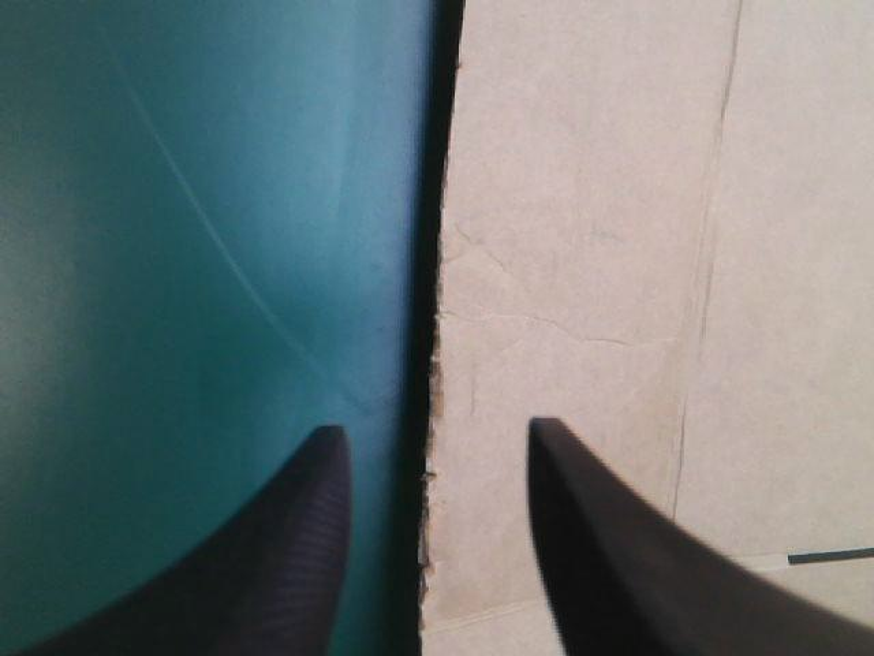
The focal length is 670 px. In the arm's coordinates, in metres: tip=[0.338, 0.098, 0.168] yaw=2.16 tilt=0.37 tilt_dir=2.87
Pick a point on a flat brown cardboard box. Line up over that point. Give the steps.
Flat brown cardboard box: pixel (587, 274)
Spot straight below the gripper: (353, 365)
Gap right in the image ≈ 0.080 m
Gap up in the image ≈ 0.024 m
Image right, in the arm's axes = (cos(yaw), sin(yaw)) = (cos(2.16), sin(2.16)) = (-0.556, 0.831)
Image up, in the arm's axes = (-sin(yaw), cos(yaw)) = (-0.831, -0.556)
Move = gap right · image right + gap up · image up = 0.080 · (-0.556, 0.831) + 0.024 · (-0.831, -0.556) = (-0.064, 0.053) m
New position = tip + move = (0.338, 0.098) + (-0.064, 0.053) = (0.274, 0.151) m
Length of the move = √((-0.064)² + 0.053²) = 0.083 m
Lined up already (within 0.02 m)? 0.083 ≥ 0.02, so no
